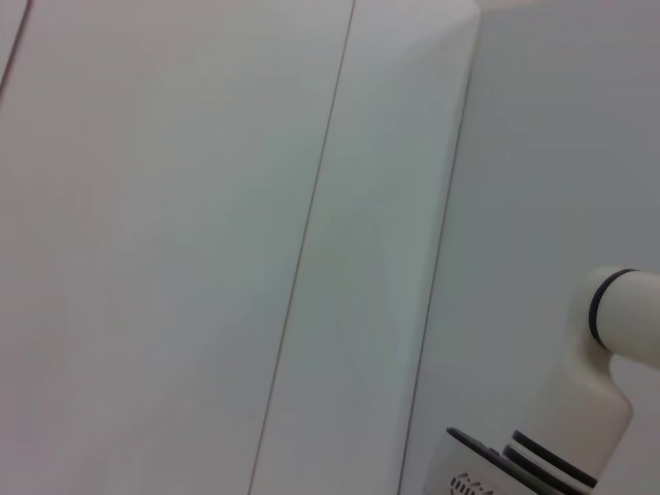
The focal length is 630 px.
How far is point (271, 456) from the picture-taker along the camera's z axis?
0.743m

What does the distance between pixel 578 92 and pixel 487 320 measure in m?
0.395

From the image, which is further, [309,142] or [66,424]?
[309,142]

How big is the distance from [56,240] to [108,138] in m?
0.099

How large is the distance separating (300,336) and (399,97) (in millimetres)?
406

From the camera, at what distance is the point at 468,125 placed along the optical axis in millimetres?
1114

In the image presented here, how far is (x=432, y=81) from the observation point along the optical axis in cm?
103.8

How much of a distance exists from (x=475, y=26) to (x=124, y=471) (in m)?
0.965

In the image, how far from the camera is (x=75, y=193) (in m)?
0.516

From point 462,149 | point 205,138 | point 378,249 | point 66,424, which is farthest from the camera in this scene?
point 462,149

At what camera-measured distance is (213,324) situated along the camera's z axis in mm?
650

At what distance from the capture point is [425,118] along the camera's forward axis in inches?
40.31

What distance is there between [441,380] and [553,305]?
21.2 centimetres

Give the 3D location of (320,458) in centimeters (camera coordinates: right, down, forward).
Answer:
(-0.3, 27.4, 82.7)

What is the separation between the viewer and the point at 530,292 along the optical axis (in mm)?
981

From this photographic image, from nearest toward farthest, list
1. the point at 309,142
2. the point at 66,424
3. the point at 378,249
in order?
the point at 66,424 < the point at 309,142 < the point at 378,249

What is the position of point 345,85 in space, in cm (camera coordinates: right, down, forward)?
(3.1, -21.7, 82.9)

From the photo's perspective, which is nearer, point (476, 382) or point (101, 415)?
point (101, 415)

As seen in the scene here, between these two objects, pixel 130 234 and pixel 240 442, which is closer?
pixel 130 234

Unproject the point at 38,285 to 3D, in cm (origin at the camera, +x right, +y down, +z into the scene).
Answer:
(-22.1, 2.8, 49.4)

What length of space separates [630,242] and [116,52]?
746 mm

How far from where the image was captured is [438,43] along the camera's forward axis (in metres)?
1.048

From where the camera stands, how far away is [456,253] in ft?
3.487
